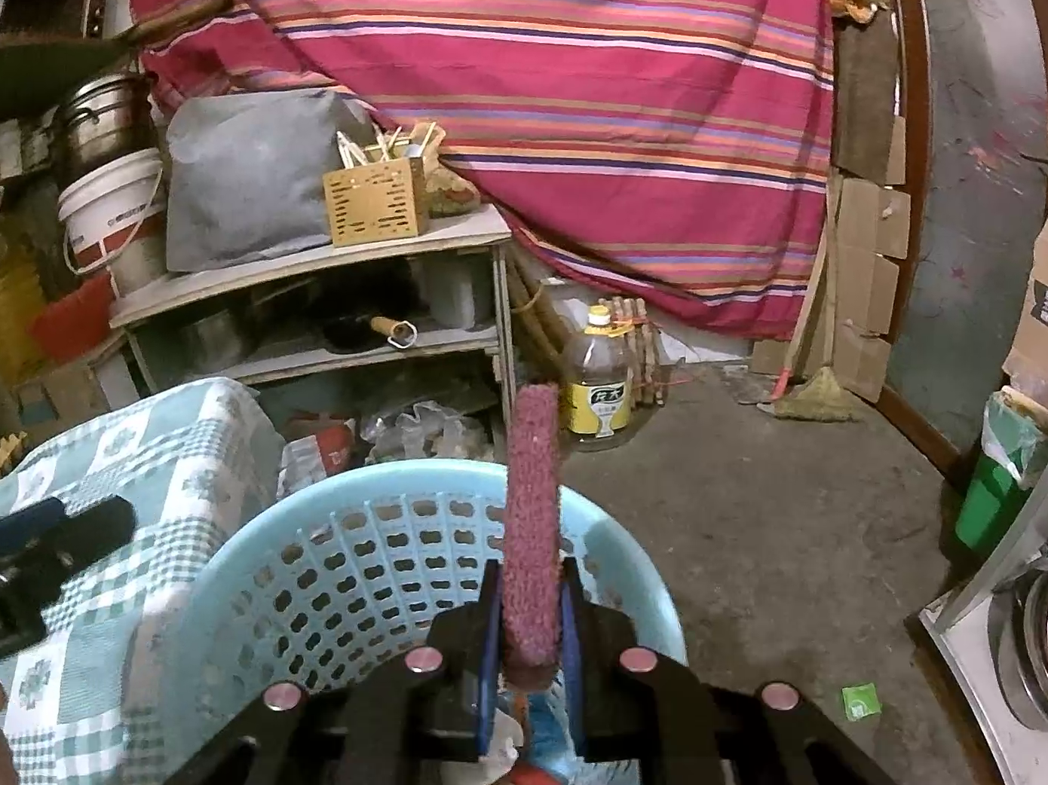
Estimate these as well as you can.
Considering only the yellow-labelled bottle at <595, 358> and the maroon sponge, is the yellow-labelled bottle at <595, 358> in the background or the foreground? Answer: The background.
Is `depth(the maroon sponge) - depth(the yellow-labelled bottle at <595, 358>)` positive or negative? Answer: Negative.
